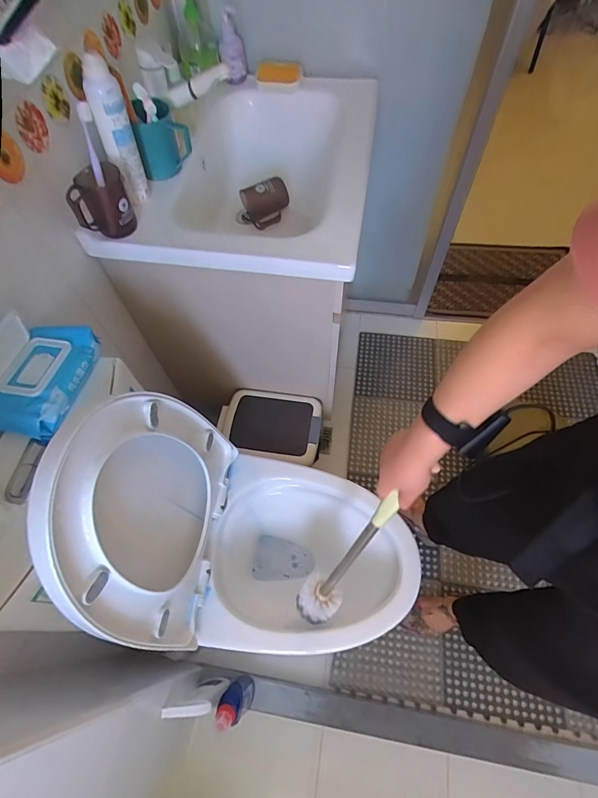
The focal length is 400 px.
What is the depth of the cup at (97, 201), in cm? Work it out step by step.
Edges: (89, 165), (118, 239)
Physical size ≈ 13.0 cm
Size in the image = sqrt((118 - 89)^2 + (239 - 165)^2) = 79 px
Depth = focal length * physical size / size in the image = 400 * 13.0 / 79 = 65.8 cm
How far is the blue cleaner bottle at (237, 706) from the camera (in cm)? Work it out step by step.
Edges: (252, 678), (217, 728)
Physical size ≈ 13.5 cm
Size in the image = sqrt((252 - 217)^2 + (728 - 678)^2) = 61 px
Depth = focal length * physical size / size in the image = 400 * 13.5 / 61 = 88.5 cm
